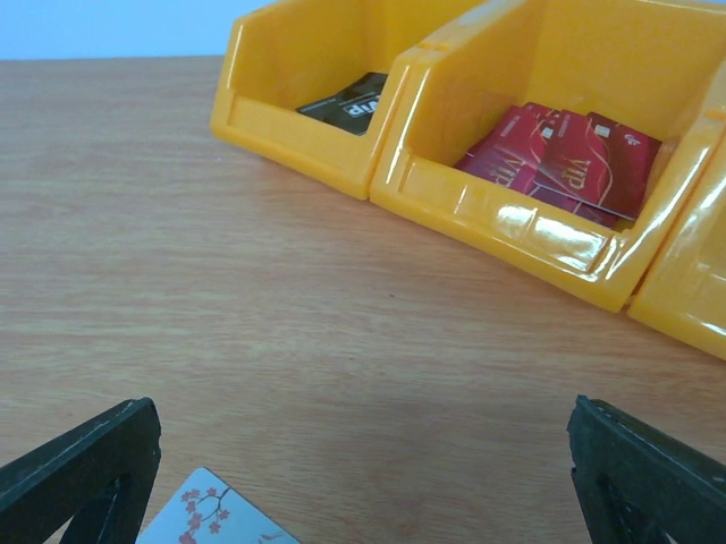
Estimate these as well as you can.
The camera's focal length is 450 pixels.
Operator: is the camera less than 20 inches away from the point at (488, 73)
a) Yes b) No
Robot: a) Yes
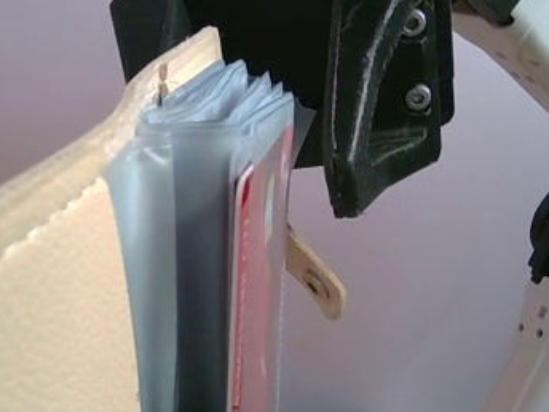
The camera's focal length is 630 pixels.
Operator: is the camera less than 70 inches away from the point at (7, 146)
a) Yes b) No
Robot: a) Yes
